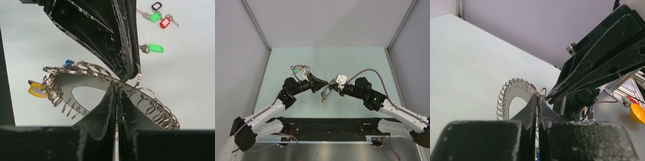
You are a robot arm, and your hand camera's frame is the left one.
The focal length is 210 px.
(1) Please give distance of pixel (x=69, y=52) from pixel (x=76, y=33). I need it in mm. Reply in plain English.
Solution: Taking depth into account, pixel (x=69, y=52) and pixel (x=76, y=33) are 330 millimetres apart.
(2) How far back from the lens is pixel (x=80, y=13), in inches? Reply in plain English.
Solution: The camera sees pixel (x=80, y=13) at a depth of 6.4 inches.
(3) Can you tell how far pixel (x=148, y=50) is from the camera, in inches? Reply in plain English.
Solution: The camera sees pixel (x=148, y=50) at a depth of 21.4 inches.
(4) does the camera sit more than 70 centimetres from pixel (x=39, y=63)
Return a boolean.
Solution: False
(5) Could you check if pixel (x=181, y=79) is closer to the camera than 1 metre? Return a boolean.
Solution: True
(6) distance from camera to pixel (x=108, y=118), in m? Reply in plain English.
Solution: Along the camera's viewing axis, pixel (x=108, y=118) is 0.090 metres out.
